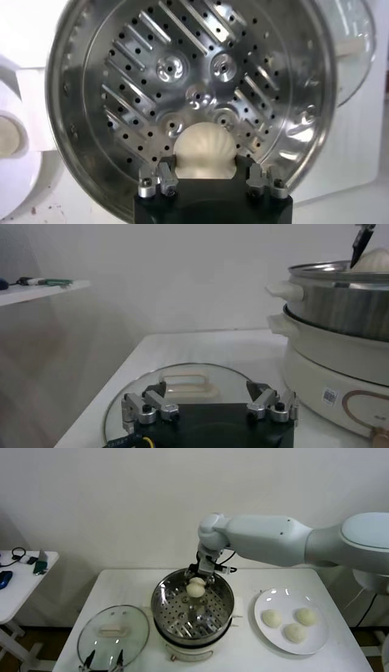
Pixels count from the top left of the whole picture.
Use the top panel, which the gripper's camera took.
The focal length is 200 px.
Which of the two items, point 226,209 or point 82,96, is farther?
point 82,96

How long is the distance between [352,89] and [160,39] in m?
0.497

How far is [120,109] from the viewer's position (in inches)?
9.79

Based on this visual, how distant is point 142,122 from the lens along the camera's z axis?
0.841ft

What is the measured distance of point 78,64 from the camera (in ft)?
0.664

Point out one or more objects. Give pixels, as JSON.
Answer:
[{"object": "held baozi", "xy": [203, 149]}]

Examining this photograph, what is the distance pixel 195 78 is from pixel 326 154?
45.0 centimetres

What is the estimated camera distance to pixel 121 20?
0.228 m

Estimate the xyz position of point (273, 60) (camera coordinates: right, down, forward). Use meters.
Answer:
(0.108, -0.073, 0.277)

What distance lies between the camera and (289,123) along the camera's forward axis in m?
0.284

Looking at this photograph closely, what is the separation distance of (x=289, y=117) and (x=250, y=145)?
68mm

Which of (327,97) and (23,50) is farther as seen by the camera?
(23,50)

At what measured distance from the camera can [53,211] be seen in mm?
400

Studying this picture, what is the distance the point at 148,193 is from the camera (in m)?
0.139

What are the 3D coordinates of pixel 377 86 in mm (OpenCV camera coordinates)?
(463, -68, 505)

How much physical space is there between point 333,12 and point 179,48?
0.408m

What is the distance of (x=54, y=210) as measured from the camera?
40.1 centimetres

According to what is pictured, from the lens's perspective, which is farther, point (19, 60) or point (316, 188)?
point (316, 188)
